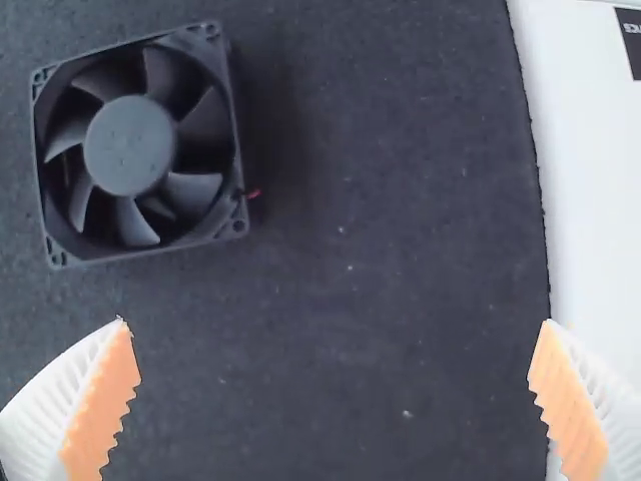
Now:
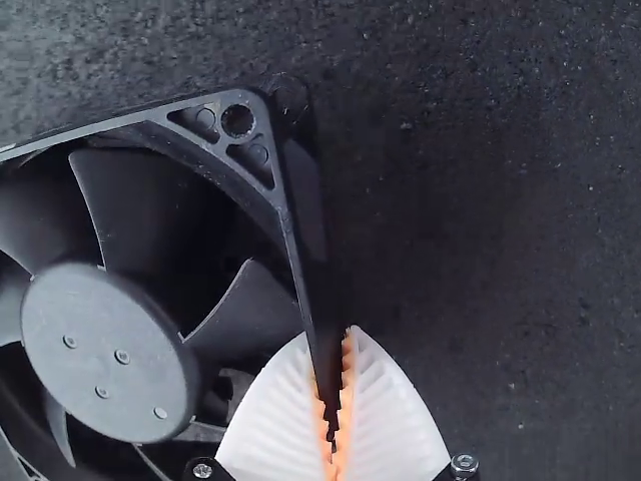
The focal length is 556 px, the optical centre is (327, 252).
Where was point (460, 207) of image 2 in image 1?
[304, 113]
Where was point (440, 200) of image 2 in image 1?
[294, 108]
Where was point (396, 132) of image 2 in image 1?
[274, 73]
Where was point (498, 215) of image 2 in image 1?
[325, 118]
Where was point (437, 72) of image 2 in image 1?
[298, 45]
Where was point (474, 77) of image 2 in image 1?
[316, 47]
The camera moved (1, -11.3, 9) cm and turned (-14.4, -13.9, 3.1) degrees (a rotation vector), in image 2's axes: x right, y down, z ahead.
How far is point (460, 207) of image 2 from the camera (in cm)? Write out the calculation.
Same point in image 1: (304, 113)
Lens distortion: small
With the camera's turn undone = (304, 113) rotated by (14.4, 13.9, -3.1) degrees = (433, -56)
Disparity in y = -56 − 207 = -263 px
Pixels from centre = -56 − 252 = -308 px
Depth = (focal length × move down − pixels from centre × move ahead) ÷ disparity = (556 × (-11.3) − (-308) × 9) ÷ (-263) = (-6282.8 − (-2772)) ÷ (-263) = -3510.8 ÷ (-263) = 13.3 cm
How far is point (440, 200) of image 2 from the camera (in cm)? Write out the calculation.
Same point in image 1: (294, 108)
Lens distortion: small
With the camera's turn undone = (294, 108) rotated by (14.4, 13.9, -3.1) degrees = (422, -61)
Disparity in y = -61 − 200 = -261 px
Pixels from centre = -61 − 252 = -313 px
Depth = (focal length × move down − pixels from centre × move ahead) ÷ disparity = (556 × (-11.3) − (-313) × 9) ÷ (-261) = (-6282.8 − (-2817)) ÷ (-261) = -3465.8 ÷ (-261) = 13.3 cm
